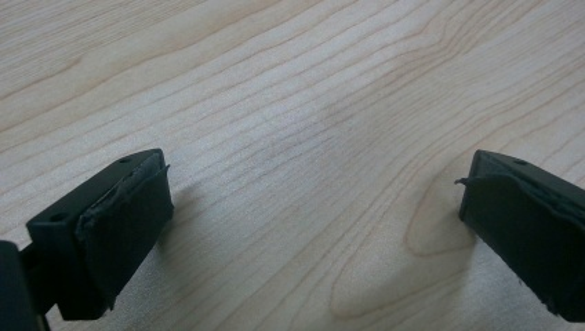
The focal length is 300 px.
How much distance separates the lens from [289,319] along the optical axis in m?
0.092

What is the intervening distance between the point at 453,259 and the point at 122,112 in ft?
0.440

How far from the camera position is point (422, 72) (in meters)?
0.129

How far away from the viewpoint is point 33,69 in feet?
0.413

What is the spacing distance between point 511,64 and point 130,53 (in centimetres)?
16.8

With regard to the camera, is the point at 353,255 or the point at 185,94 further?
the point at 185,94

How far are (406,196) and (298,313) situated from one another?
0.179ft

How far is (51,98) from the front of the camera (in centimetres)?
12.1

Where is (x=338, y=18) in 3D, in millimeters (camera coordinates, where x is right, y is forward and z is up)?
(21, 139, 69)

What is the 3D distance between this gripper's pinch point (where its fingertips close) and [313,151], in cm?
0.8

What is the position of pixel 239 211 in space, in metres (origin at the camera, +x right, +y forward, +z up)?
(-0.019, 0.105, -0.016)

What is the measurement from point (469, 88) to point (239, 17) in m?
0.107

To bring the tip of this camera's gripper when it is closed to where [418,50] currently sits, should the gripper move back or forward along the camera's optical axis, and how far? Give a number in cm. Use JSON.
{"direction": "forward", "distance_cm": 2.1}

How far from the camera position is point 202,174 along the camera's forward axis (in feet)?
0.359

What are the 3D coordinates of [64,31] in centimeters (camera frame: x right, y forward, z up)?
(-10.3, 13.4, 6.1)

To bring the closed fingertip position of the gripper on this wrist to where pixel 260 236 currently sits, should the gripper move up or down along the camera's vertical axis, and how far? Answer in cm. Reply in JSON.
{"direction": "down", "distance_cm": 2.2}

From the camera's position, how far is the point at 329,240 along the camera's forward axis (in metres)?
0.102

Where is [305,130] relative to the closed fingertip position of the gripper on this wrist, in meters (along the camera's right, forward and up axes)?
(-0.005, 0.005, 0.016)

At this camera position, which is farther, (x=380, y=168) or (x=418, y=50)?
(x=418, y=50)

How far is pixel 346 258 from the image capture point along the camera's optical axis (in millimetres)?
99

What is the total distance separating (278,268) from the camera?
98mm

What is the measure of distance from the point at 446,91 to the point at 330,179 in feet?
0.211

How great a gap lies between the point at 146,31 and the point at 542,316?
186mm

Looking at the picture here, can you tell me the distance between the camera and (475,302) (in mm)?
95

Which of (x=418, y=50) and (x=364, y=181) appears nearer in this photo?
(x=364, y=181)
